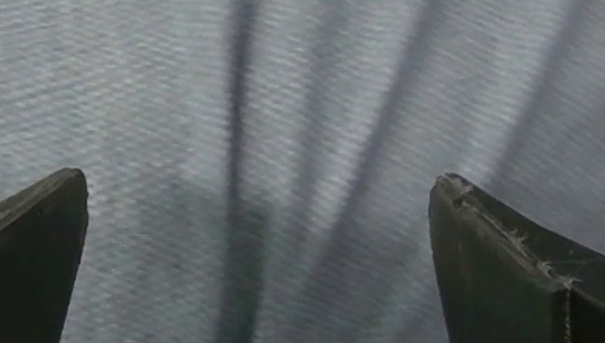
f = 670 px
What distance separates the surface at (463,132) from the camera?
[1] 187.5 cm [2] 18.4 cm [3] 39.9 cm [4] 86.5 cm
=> 2
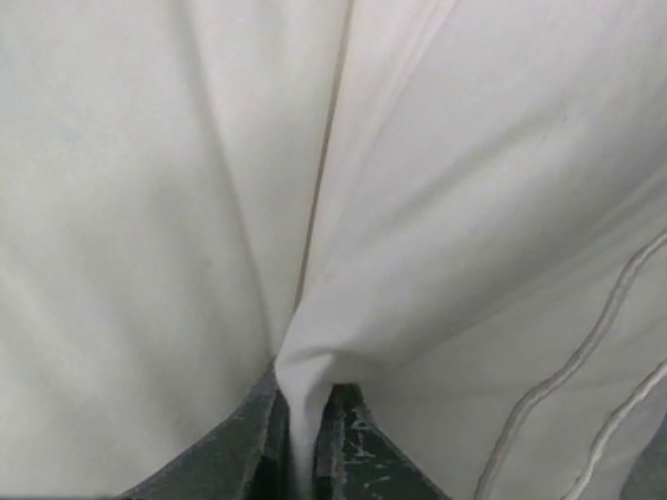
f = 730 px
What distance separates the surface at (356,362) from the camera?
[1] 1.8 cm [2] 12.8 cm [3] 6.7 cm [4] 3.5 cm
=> 2
